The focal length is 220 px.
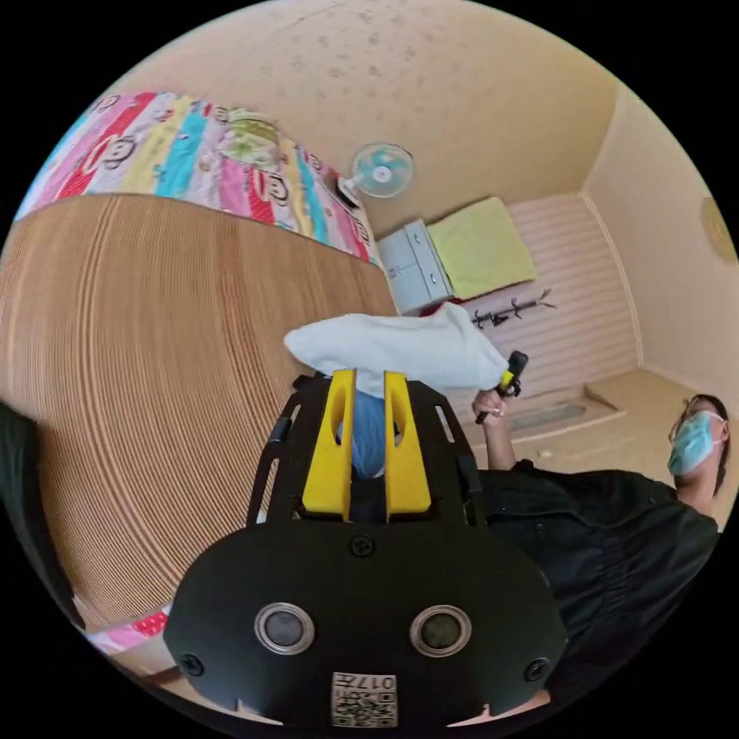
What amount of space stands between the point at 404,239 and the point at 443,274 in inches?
20.44

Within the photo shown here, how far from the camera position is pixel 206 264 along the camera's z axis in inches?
14.38

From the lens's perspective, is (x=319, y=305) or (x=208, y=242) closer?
(x=208, y=242)

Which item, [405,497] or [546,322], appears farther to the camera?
[546,322]

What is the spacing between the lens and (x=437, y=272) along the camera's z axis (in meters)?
1.779

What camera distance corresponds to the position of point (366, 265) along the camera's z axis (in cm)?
101.6

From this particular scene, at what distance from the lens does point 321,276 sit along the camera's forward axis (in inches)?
27.86

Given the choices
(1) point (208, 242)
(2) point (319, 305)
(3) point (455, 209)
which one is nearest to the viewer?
(1) point (208, 242)

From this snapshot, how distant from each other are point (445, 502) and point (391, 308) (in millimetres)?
1154

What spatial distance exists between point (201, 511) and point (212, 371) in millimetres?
267

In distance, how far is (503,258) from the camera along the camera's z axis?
5.240 feet

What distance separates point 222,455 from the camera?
13.51 inches

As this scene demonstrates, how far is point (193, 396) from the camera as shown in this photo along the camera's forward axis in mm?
313

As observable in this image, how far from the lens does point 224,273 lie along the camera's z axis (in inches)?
15.96

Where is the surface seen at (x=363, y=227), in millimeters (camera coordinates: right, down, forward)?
(-60, -885, 1105)

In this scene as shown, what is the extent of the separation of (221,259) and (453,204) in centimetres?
215.5

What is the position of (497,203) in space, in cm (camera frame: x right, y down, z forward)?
(119.6, -167.8, 148.4)

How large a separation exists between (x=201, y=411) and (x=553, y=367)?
262.0cm

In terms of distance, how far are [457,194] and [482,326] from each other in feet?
4.228

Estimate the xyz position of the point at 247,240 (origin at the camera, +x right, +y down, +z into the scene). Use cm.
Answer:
(-34.8, -37.7, 46.8)

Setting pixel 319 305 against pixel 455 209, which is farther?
pixel 455 209

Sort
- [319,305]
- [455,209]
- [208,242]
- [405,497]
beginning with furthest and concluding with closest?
[455,209] > [319,305] > [208,242] > [405,497]

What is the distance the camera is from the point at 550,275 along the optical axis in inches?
65.44
